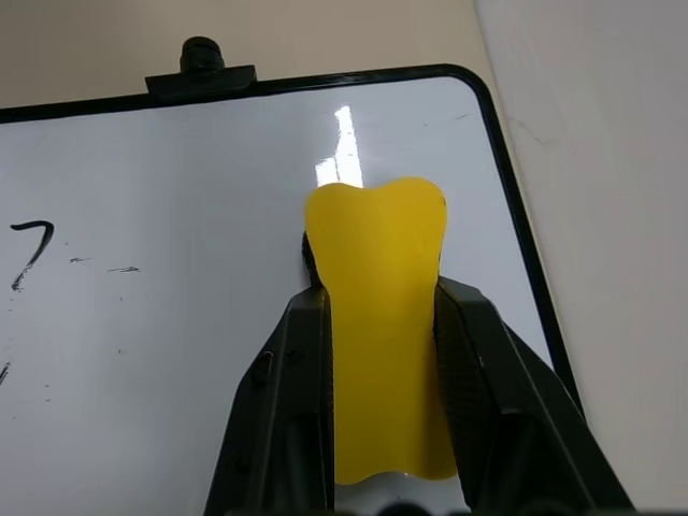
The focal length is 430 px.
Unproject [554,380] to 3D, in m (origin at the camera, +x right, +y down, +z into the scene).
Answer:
(0.034, 0.019, 0.066)

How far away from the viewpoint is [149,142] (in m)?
0.118

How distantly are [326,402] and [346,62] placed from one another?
0.109 m

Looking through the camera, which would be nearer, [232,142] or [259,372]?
[259,372]

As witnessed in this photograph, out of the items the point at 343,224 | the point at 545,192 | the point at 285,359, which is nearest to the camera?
the point at 285,359

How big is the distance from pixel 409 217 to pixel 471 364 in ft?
0.129

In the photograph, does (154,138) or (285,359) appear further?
(154,138)

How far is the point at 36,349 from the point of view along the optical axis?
0.338 feet

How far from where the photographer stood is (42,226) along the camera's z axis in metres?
0.111

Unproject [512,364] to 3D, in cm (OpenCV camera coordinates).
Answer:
(2.8, 1.7, 6.7)

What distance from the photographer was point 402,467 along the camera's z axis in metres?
0.085

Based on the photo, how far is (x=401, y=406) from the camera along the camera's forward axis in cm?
8.7

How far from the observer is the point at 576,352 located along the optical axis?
11.5 centimetres

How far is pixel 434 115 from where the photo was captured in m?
0.128

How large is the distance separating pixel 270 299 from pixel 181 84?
6.7 cm

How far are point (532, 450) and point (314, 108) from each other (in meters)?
0.103

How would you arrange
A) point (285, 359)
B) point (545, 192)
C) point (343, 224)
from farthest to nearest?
point (545, 192) → point (343, 224) → point (285, 359)

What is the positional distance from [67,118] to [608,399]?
168 mm

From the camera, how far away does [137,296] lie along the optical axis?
10.8cm

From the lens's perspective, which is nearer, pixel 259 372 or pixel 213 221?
pixel 259 372

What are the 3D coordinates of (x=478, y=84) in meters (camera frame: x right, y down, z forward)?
(0.045, -0.055, 0.135)

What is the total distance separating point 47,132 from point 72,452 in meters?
0.084

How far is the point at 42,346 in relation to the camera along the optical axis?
10.3 cm
